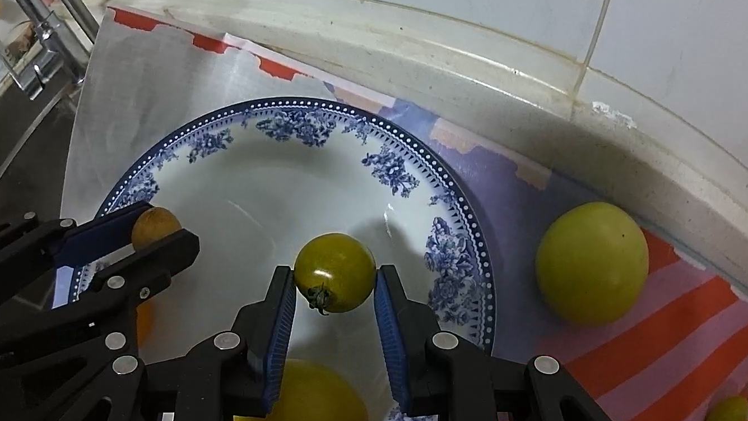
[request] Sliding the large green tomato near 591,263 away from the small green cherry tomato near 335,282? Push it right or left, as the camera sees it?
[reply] right
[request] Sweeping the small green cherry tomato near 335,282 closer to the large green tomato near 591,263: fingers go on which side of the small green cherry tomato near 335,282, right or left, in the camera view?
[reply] left
